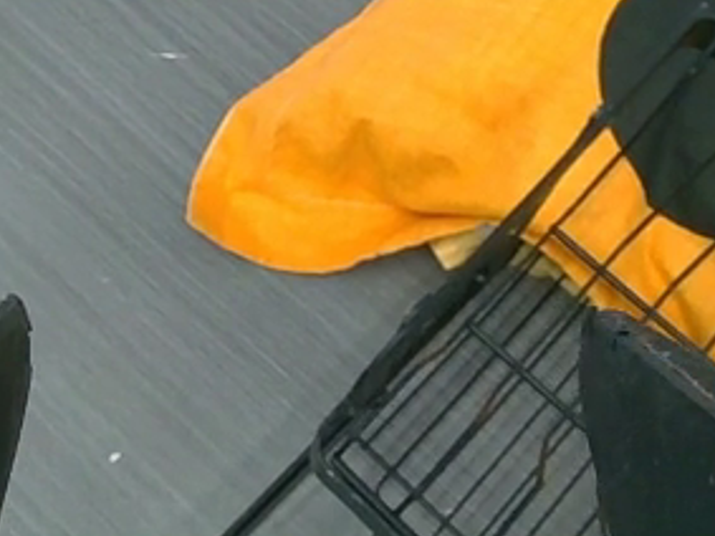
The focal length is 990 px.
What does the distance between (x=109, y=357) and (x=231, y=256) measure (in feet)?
0.280

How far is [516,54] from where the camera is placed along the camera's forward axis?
477mm

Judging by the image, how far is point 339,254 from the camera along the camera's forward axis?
541 mm

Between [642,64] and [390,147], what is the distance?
129 millimetres

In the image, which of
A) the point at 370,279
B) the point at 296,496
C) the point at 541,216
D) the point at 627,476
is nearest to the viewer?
the point at 627,476

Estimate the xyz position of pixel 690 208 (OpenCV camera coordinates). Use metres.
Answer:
(0.151, -0.027, 0.454)

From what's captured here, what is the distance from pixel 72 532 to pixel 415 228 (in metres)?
0.229

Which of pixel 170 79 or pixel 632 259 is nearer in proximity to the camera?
pixel 632 259

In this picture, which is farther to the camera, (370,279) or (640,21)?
(370,279)

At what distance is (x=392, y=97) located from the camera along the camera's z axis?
0.501 meters

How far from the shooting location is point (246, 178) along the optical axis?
1.822 feet

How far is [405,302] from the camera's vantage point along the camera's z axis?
0.550m

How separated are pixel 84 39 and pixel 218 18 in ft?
0.270

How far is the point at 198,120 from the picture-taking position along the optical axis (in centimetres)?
57.7

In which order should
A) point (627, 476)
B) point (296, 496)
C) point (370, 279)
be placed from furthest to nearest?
point (370, 279), point (296, 496), point (627, 476)

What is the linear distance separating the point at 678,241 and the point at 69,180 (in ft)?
1.074

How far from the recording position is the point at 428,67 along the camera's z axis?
19.56 inches

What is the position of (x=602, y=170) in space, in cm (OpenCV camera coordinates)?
(10.9, -4.4, 44.7)

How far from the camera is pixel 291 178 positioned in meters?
0.549

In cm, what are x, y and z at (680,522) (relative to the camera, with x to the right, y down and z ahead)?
(3.5, 2.7, 11.0)

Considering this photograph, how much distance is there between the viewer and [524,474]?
51.3 cm

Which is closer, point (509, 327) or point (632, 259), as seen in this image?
point (632, 259)

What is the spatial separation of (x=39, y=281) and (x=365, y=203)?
0.183m
